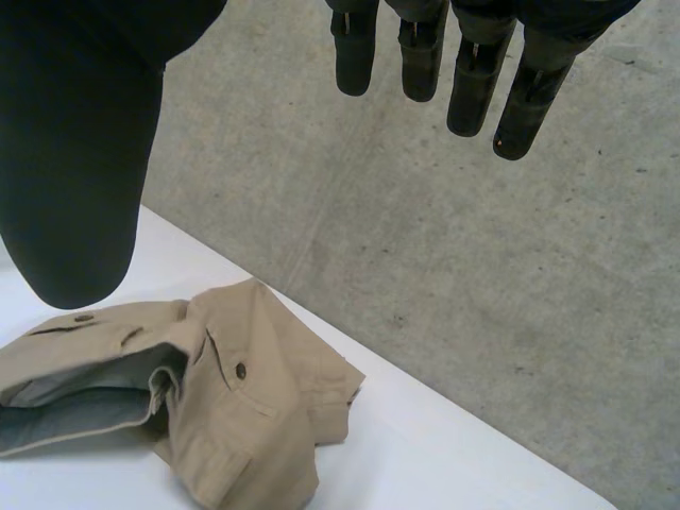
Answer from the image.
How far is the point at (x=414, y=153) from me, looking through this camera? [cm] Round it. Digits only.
68

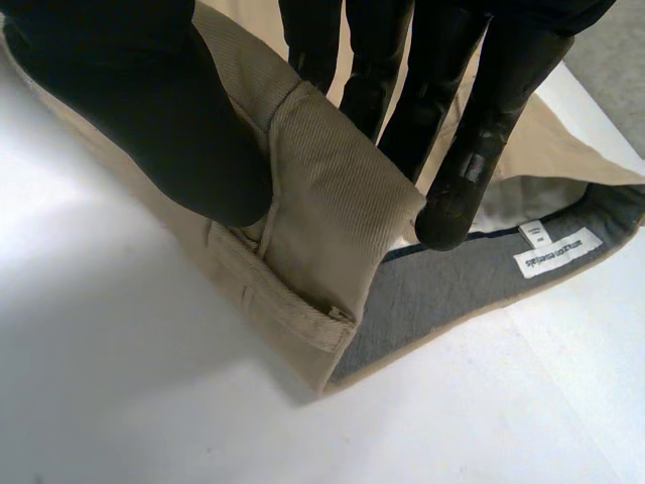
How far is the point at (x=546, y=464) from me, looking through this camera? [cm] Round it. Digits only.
20

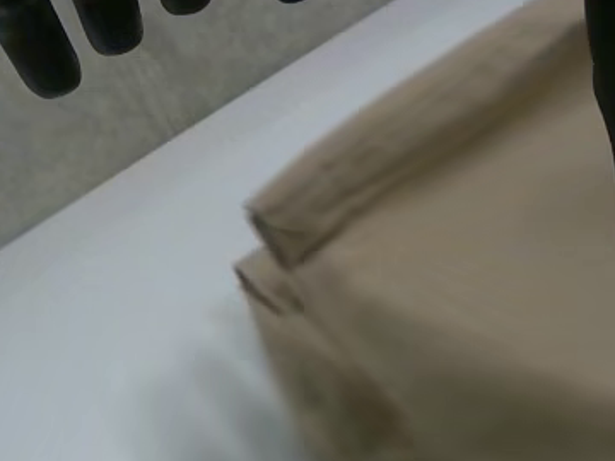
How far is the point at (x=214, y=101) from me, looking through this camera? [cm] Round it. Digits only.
72

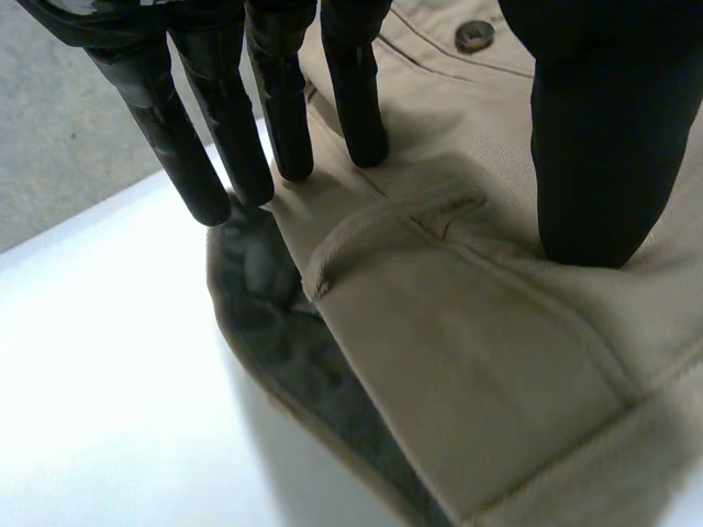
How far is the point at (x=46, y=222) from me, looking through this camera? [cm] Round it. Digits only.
66

